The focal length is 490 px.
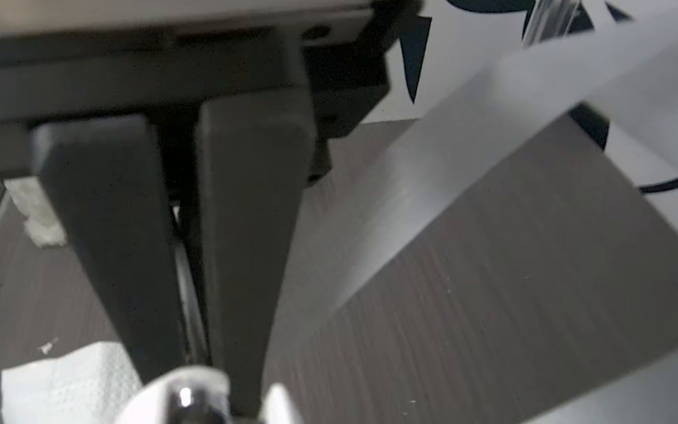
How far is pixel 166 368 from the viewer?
0.270 ft

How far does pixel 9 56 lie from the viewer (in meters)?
0.07

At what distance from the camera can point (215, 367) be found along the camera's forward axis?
0.09 metres

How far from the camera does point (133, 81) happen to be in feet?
0.26

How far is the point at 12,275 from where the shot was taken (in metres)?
0.45

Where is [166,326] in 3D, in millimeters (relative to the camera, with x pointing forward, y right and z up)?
(81, -30, -19)

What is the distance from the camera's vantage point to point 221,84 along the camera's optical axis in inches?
3.29

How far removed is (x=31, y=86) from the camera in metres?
0.07

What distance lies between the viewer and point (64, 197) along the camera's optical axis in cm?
7.1

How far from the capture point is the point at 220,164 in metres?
0.08

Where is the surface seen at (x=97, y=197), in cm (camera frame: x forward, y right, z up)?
(7.3, -3.9, 0.2)
